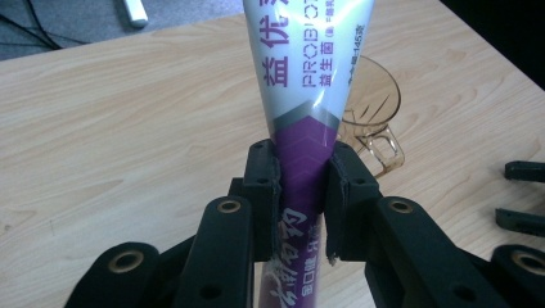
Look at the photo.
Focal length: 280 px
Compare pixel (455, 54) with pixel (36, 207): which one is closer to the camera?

Closer: pixel (36, 207)

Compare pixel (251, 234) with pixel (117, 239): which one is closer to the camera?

Closer: pixel (251, 234)

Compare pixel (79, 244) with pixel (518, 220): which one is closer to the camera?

Closer: pixel (79, 244)

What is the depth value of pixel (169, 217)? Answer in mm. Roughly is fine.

Approximately 253mm.

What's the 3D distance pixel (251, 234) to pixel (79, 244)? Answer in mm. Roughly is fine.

About 236mm, straight-line.

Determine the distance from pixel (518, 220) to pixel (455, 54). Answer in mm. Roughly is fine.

Straight line: 271mm.

